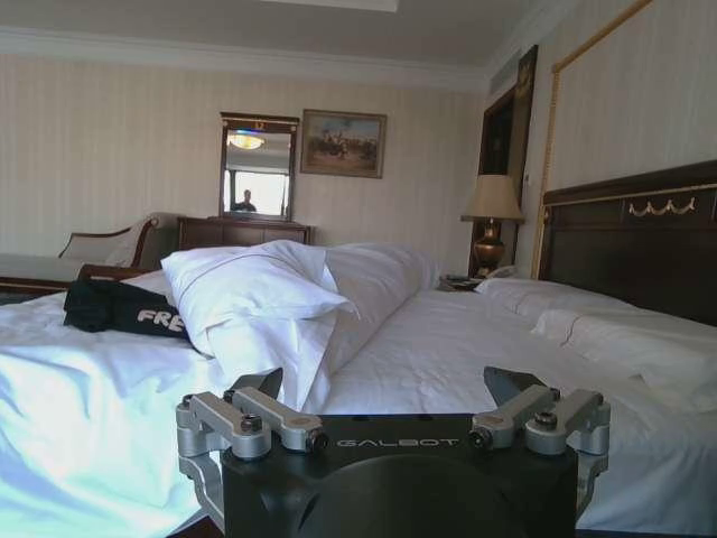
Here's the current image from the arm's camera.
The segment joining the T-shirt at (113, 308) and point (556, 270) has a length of 2.20 m.
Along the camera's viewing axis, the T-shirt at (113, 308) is 1.00 m out.
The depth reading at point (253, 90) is 4.11 m.
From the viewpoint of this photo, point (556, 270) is 2.45 m away.
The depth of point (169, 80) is 4.07 m.
